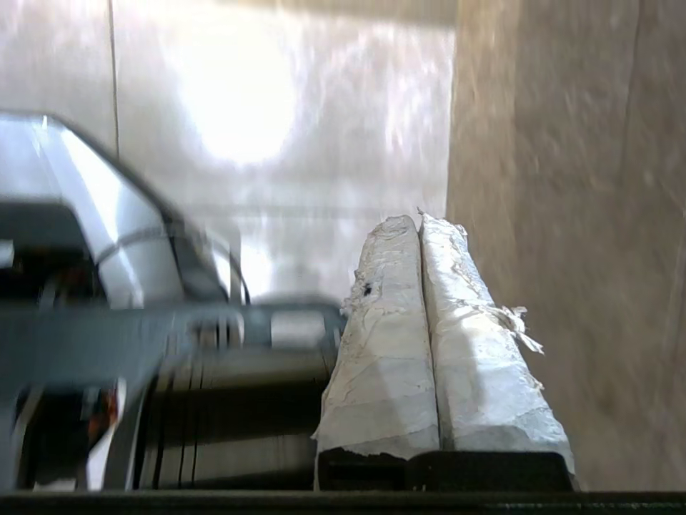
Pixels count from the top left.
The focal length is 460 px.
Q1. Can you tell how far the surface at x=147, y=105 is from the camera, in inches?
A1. Around 29.2 inches.

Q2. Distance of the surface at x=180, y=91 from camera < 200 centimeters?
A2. Yep.

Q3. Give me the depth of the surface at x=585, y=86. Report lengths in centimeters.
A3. Maybe 47.3 centimeters.

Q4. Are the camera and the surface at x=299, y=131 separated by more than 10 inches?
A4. Yep.

